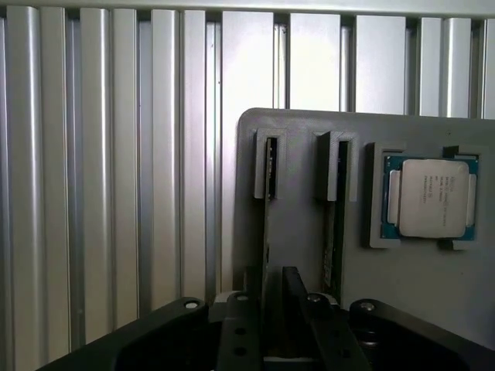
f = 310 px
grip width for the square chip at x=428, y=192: 5.0 centimetres
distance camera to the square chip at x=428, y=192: 16.2 centimetres
